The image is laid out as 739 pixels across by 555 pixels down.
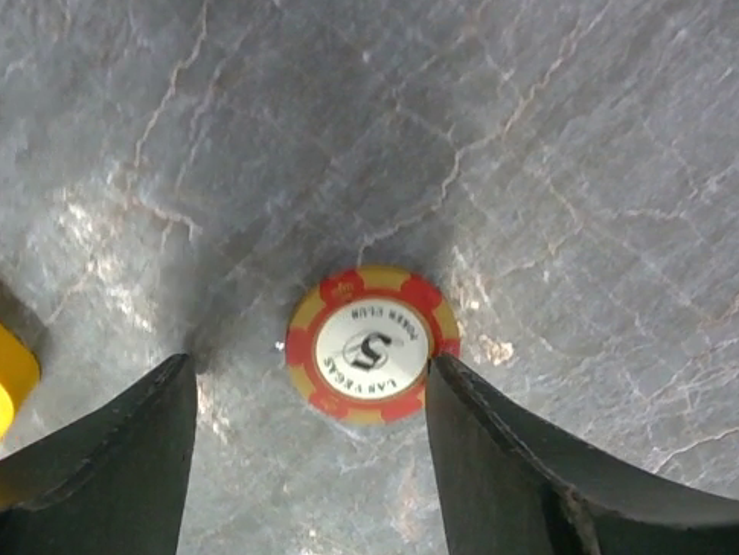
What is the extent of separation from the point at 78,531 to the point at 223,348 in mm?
79

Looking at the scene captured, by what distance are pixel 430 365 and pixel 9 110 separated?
10.2 cm

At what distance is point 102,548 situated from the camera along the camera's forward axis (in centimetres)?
8.0

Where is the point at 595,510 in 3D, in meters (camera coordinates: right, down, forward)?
(0.022, 0.023, 0.065)

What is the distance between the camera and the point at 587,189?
0.471 feet

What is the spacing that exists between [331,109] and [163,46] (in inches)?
1.35

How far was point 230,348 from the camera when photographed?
0.494ft

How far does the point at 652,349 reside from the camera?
16.1 centimetres

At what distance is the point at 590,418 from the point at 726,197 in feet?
0.197

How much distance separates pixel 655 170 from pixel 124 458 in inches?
4.67

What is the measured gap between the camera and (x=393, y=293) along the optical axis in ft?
0.475

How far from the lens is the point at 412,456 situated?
0.168 metres

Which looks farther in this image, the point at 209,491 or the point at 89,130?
the point at 209,491

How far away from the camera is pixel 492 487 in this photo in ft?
0.311

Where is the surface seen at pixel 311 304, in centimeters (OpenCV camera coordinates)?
(-1.3, 0.6, 14.6)

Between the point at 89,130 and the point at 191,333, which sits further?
the point at 191,333

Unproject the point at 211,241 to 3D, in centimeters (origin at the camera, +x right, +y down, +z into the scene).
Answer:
(-3.4, -0.8, 14.0)

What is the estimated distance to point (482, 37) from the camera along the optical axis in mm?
129

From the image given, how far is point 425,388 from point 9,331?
0.096 meters

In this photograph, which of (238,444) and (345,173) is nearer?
(345,173)

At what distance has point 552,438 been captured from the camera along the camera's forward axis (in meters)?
0.097
